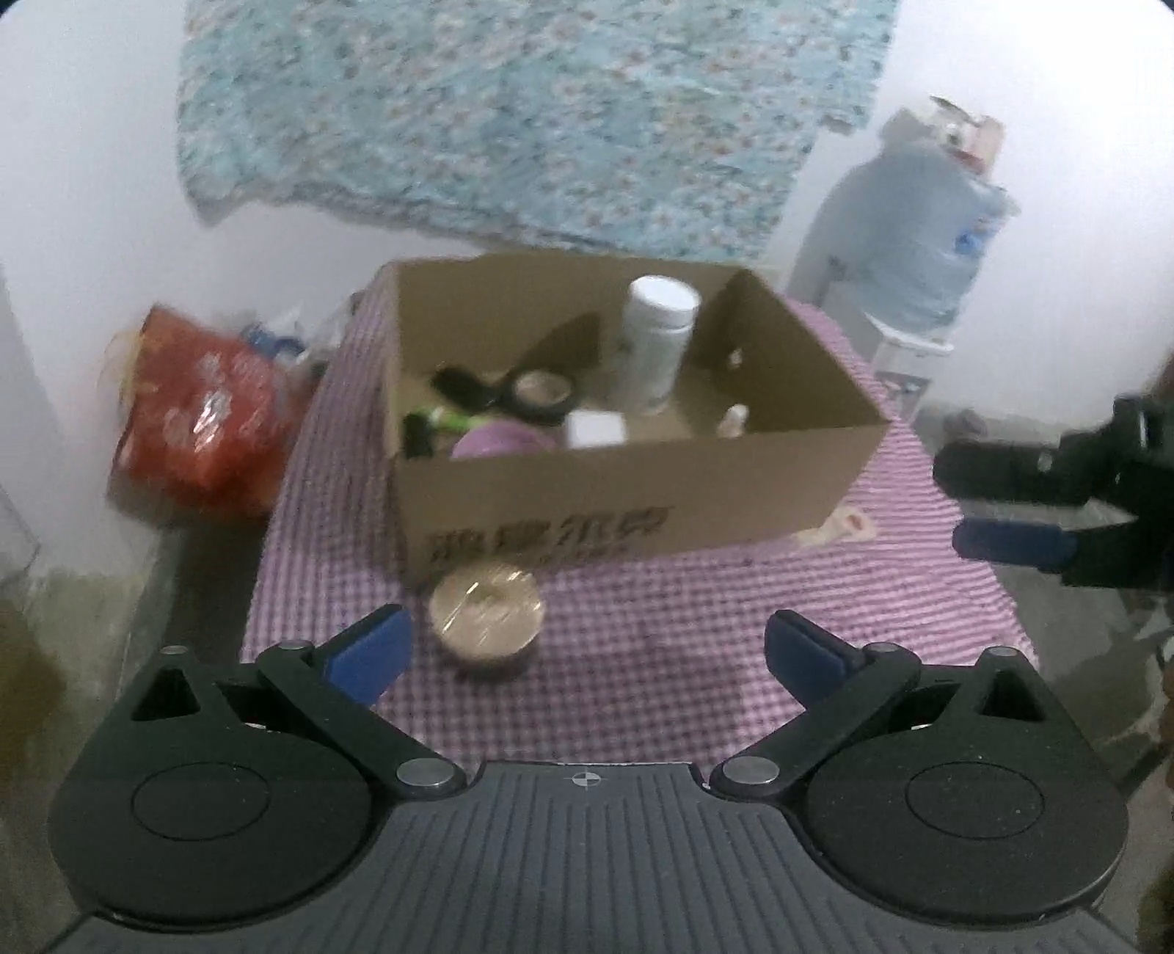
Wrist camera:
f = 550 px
On which side should I place a label so it stays clear of the red bag at (199,419), left or right?
right

Cropping slivers off the image's upper edge, which object is lost sooner, the green tube at (452,420) or the round gold-lidded jar at (486,613)?
the green tube

